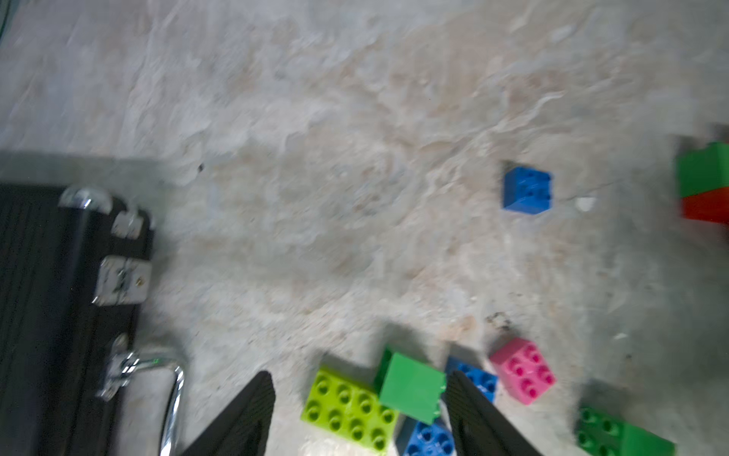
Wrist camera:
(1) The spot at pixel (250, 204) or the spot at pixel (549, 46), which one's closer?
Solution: spot at pixel (250, 204)
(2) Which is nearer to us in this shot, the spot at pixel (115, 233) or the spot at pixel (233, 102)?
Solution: spot at pixel (115, 233)
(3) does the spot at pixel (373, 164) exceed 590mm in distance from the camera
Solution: No
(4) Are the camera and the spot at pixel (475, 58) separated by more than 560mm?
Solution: No
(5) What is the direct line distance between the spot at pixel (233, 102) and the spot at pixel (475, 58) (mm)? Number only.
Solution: 248
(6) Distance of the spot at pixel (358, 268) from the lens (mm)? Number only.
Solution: 218
